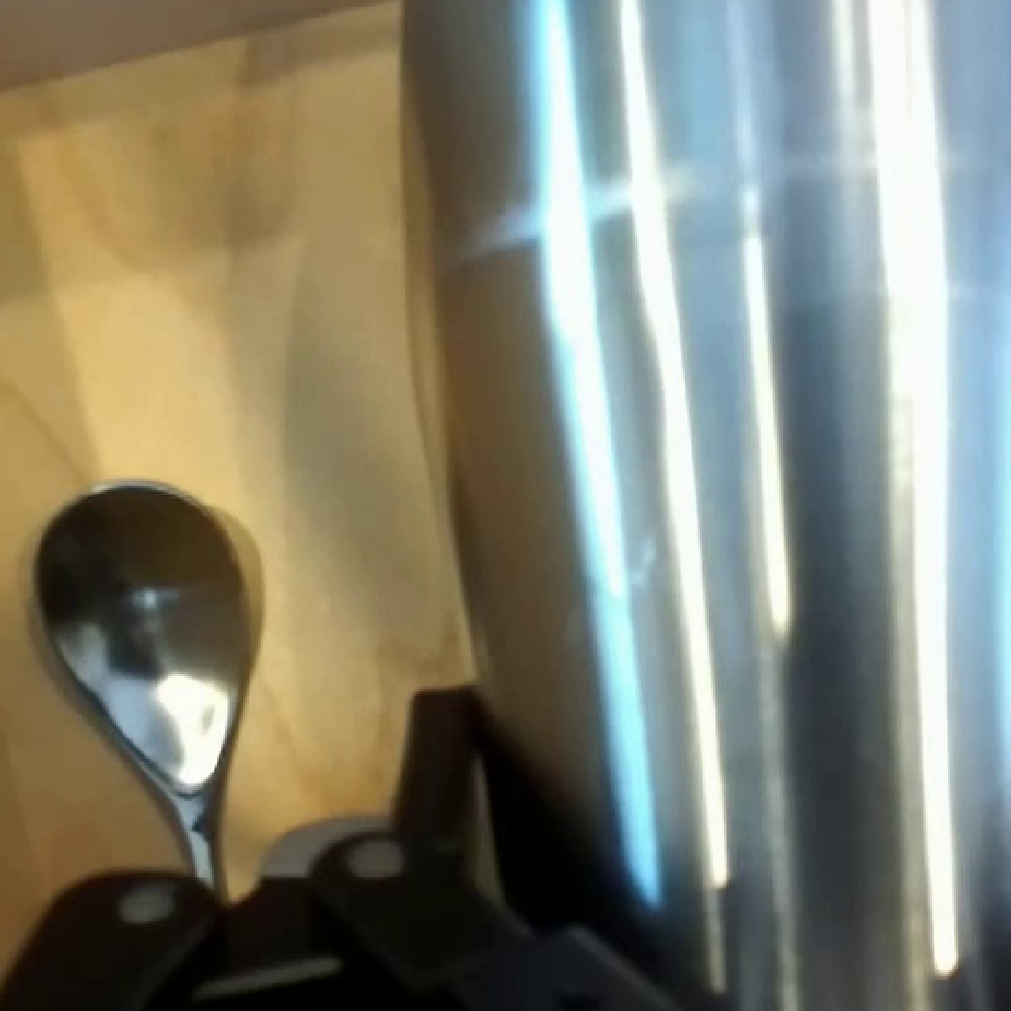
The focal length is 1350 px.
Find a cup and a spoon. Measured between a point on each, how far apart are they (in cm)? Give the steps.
Cup: at (801, 407), depth ≈ 12.6 cm
Spoon: at (146, 614), depth ≈ 17.6 cm
Difference across the image ≈ 7.8 cm
Depth difference = 17.6 - 12.6 = 5.0 cm
Total distance = √(difference across the image² + depth difference²) = √(7.8² + 5.0²) = 9.3 cm
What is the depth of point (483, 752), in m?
0.154
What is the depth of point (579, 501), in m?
0.134
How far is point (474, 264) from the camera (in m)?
0.138
